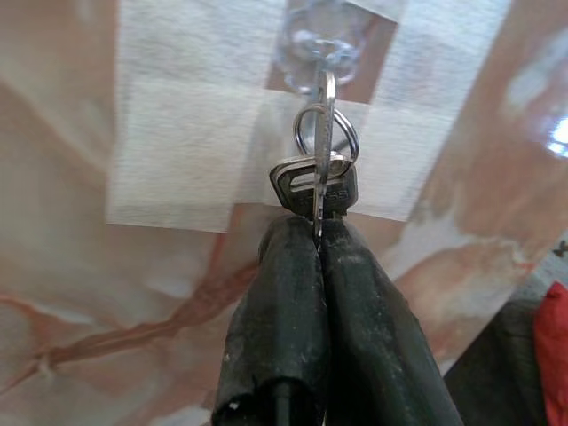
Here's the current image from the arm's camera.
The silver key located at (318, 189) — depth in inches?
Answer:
Approx. 4 in.
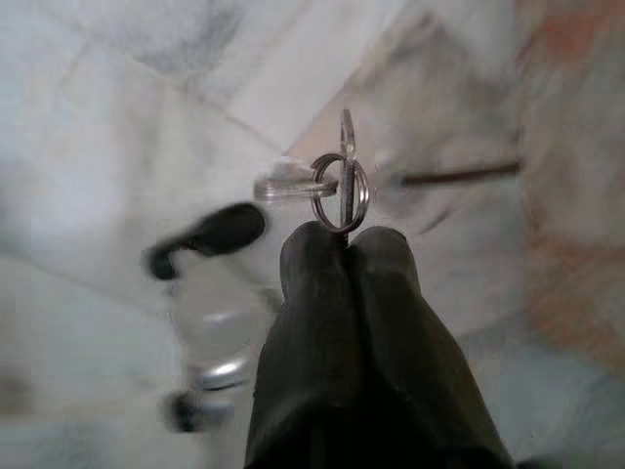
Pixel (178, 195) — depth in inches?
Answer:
Approx. 24 in.
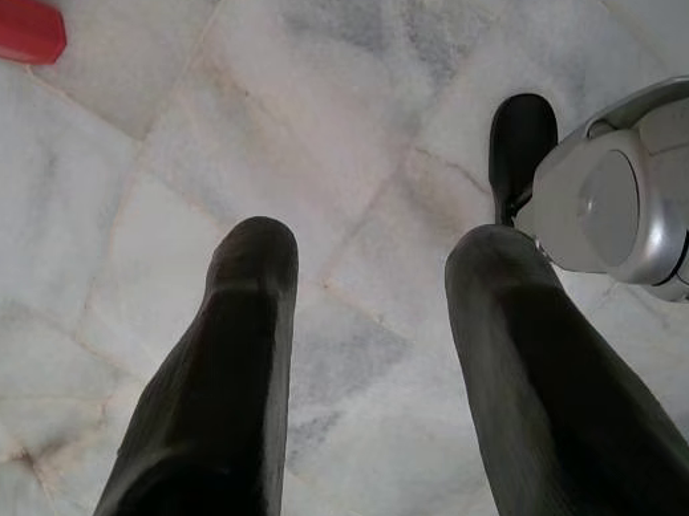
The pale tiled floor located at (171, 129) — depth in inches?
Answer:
Approx. 25 in.
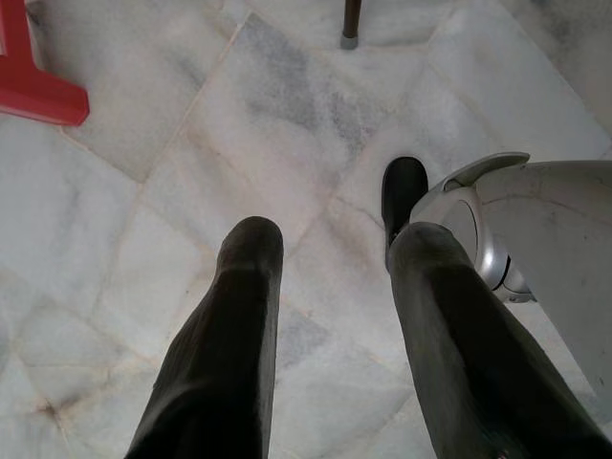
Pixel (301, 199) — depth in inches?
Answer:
Approx. 25 in.
